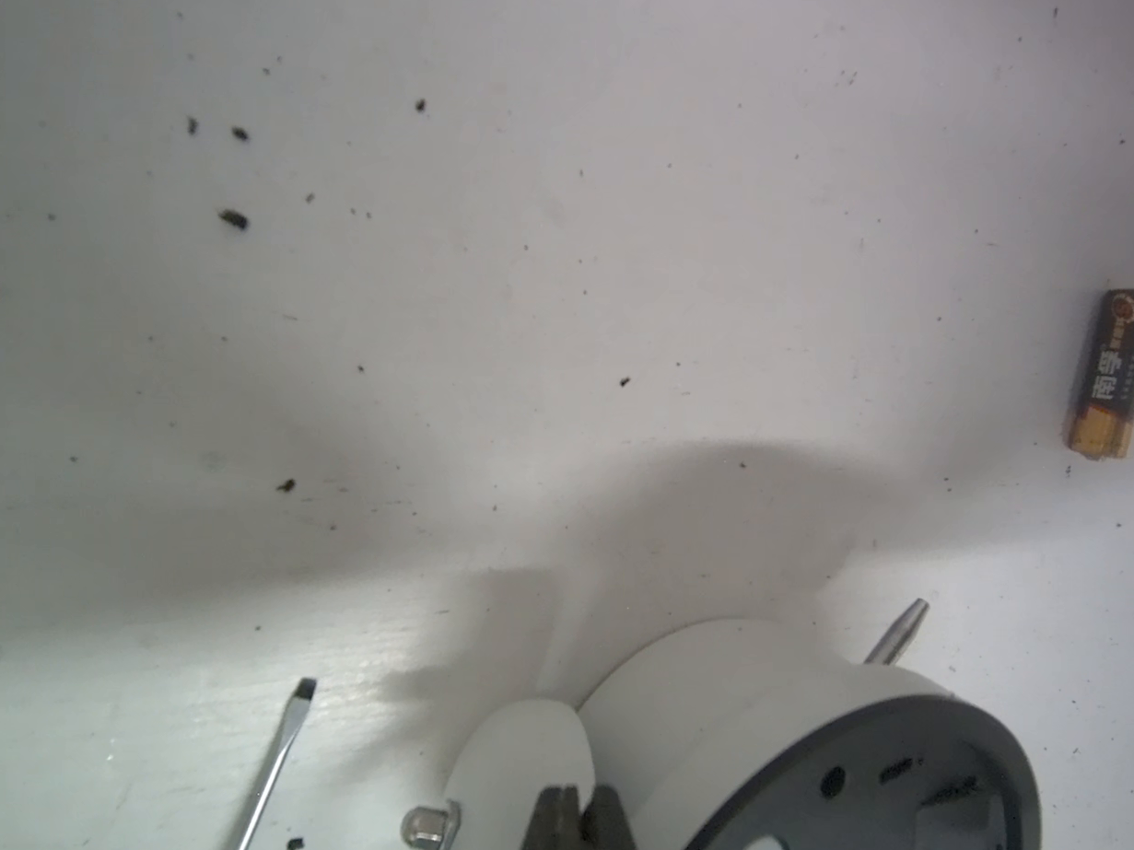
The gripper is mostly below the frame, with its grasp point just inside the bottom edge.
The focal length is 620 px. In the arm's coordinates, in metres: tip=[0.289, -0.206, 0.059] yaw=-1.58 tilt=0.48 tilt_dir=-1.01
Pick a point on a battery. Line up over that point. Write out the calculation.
Battery: at (1102, 424)
Spot straight below the gripper: (497, 657)
Error right in the picture ≈ 0.195 m
Error up in the picture ≈ 0.039 m
Picture right, in the arm's axes = (cos(yaw), sin(yaw)) = (cos(-1.58), sin(-1.58)) = (-0.009, -1.000)
Picture up, in the arm's axes = (-sin(yaw), cos(yaw)) = (1.000, -0.009)
Move = error right × picture right + error up × picture up = 0.195 × (-0.009, -1.000) + 0.039 × (1.000, -0.009) = (0.037, -0.195) m
Target = tip + move = (0.289, -0.206) + (0.037, -0.195) = (0.326, -0.401) m
Distance to move = √(0.037² + (-0.195)²) = 0.198 m
Lined up before the move (within 0.02 m)? 0.198 ≥ 0.02, so no
